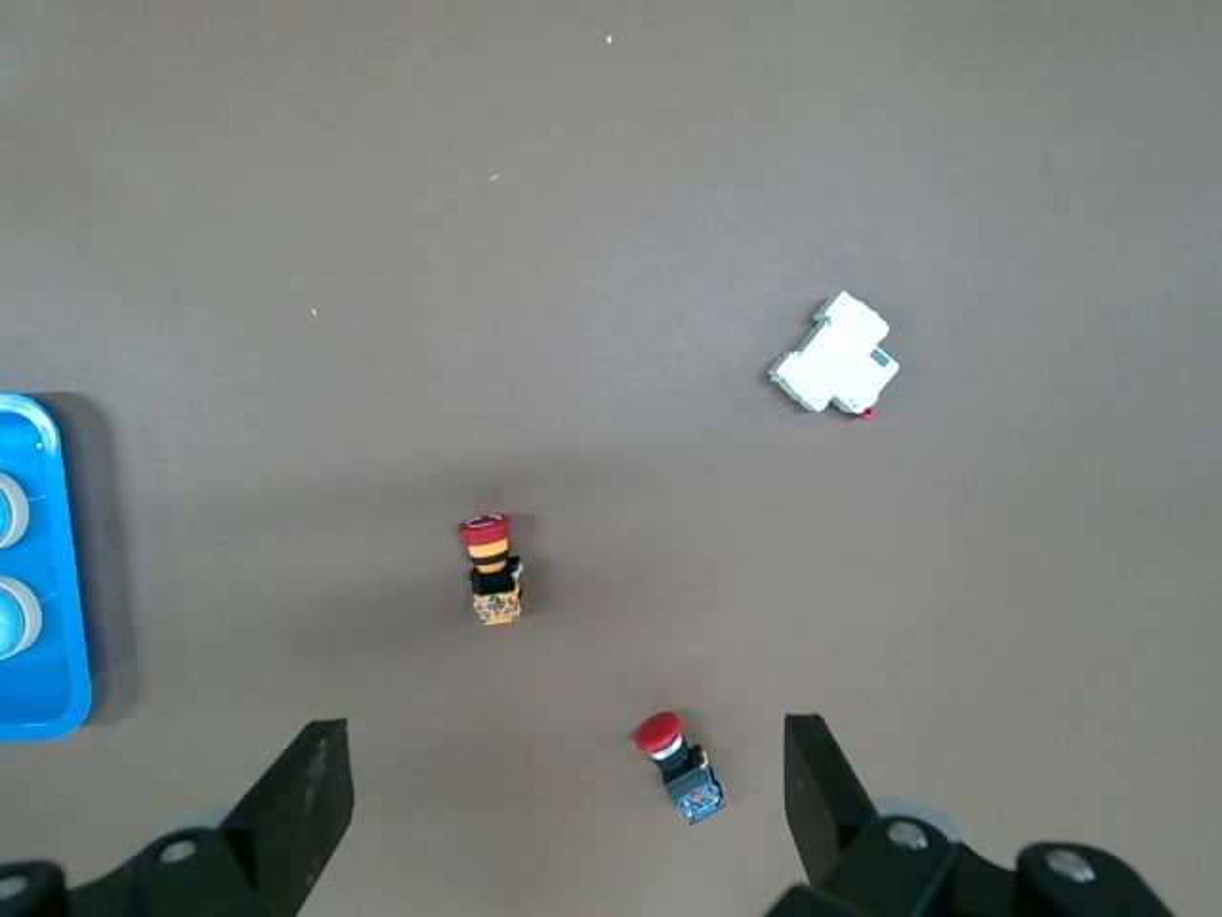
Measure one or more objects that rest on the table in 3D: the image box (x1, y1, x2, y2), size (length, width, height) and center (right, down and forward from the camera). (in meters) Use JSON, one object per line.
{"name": "small red-topped figurine", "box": [460, 514, 525, 625], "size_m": [0.078, 0.038, 0.032], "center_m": [-0.086, 0.082, 0.552]}
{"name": "small red-topped figurine", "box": [636, 711, 724, 825], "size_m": [0.081, 0.037, 0.029], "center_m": [0.054, 0.234, 0.565]}

